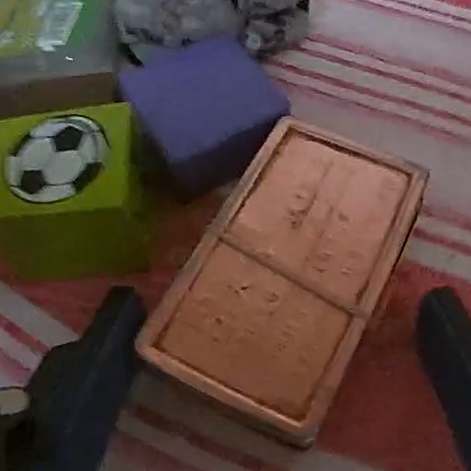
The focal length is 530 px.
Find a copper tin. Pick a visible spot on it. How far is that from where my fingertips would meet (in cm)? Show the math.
Where the fingertips would meet: at (282, 303), depth ≈ 12.9 cm
Copper tin: at (261, 325), depth ≈ 10.8 cm
Forward = object depth - fingertip depth = 10.8 - 12.9 = -2.1 cm
Right of the fingertips ≈ -0.5 cm
Down from the fingertips ≈ -0.1 cm
Total distance = sqrt(forward^2 + right^2 + down^2) = sqrt((-2.1)^2 + (-0.5)^2 + (-0.1)^2) = 2.2 cm
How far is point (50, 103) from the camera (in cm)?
14.1
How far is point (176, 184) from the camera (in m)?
0.140
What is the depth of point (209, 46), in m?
0.159
